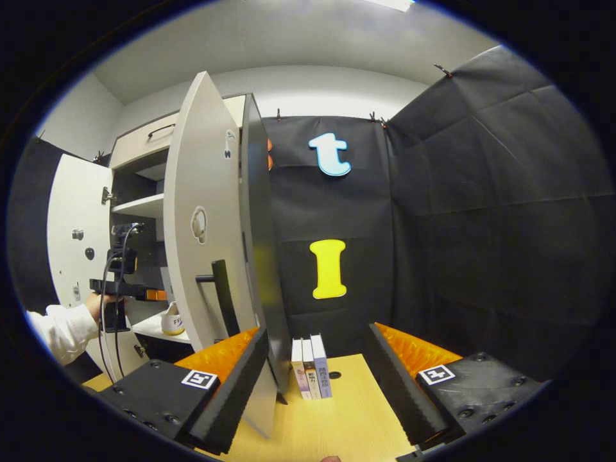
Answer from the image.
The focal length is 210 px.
**Question:** What distance separates the spot at pixel (316, 219) from the camera, in m? A rough figure will do.
**Answer:** 0.96

**Question:** If I'm looking through this camera, how far away is the spot at pixel (464, 184), in m? A rough figure will do.
**Answer:** 0.54

**Question:** which one closer to camera, the spot at pixel (151, 267) or the spot at pixel (483, 190)?
**Answer:** spot at pixel (483, 190)

**Question:** Where along the depth axis is the spot at pixel (150, 153), counting from the camera, in m? A rough figure will do.
**Answer:** 0.42

**Question:** In this picture, how far from the camera is the spot at pixel (264, 185), in m? A rough figure will do.
**Answer:** 0.65

**Question:** Tell me the distance from the viewpoint to the spot at pixel (262, 233). Answer in m. A rough figure will do.
**Answer:** 0.55

